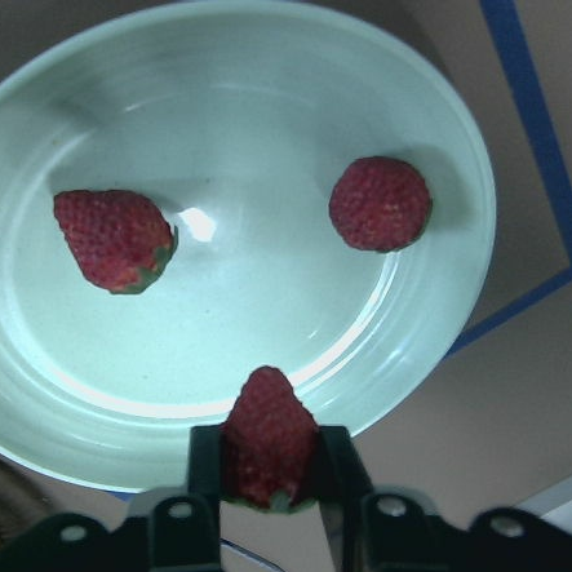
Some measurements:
What's the distance from the claw tips to the plate at pixel [227, 110] (inches)? A rough figure will do. Answer in JSON.
=> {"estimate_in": 4}
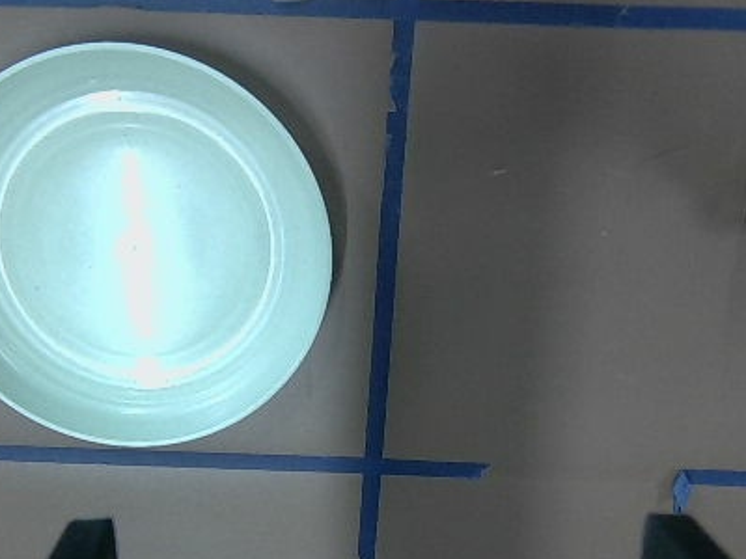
What's the distance from the claw tips to the plate at pixel [124, 224] (inches)? A rough figure will do. Answer in JSON.
=> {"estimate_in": 12}
